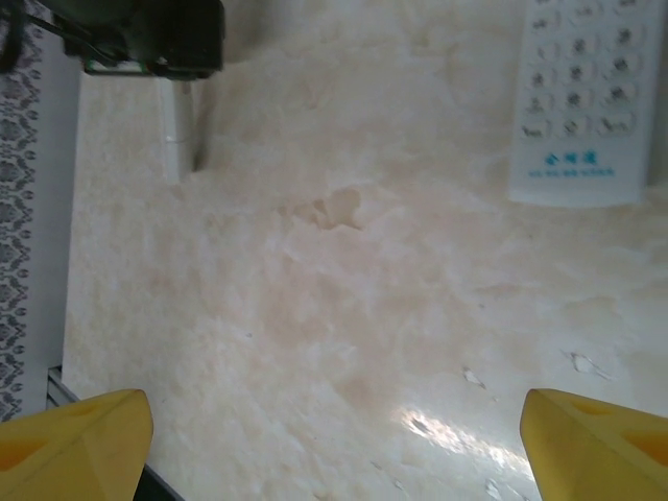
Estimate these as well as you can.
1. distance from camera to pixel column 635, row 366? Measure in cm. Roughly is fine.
16 cm
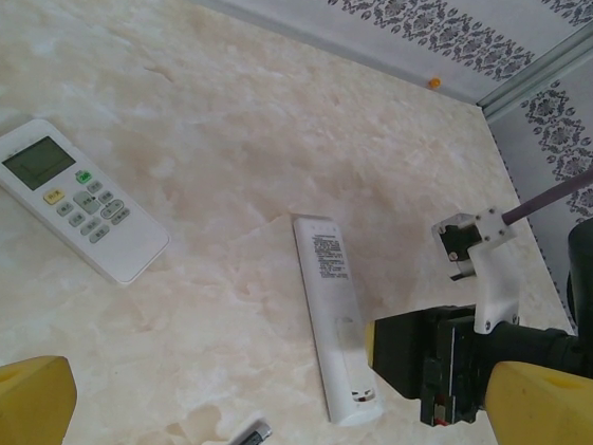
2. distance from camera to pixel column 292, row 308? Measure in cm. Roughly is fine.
36 cm
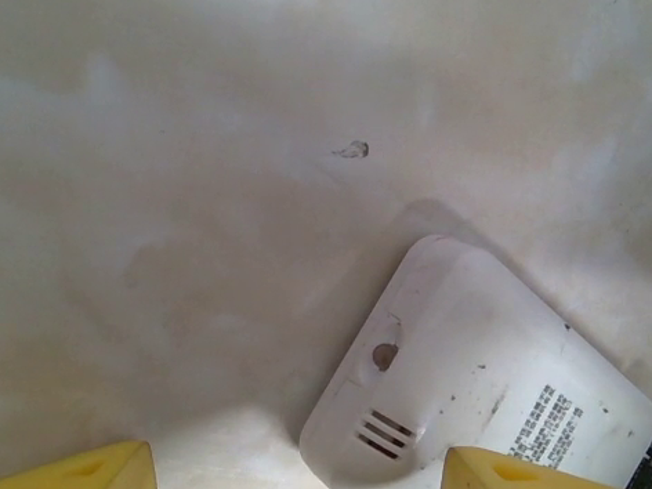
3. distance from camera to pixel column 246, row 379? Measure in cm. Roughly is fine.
10 cm
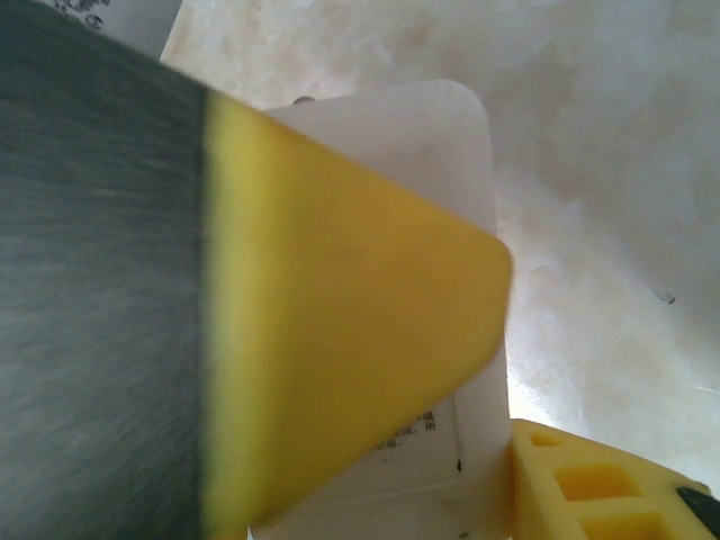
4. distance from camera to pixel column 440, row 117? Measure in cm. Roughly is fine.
6 cm
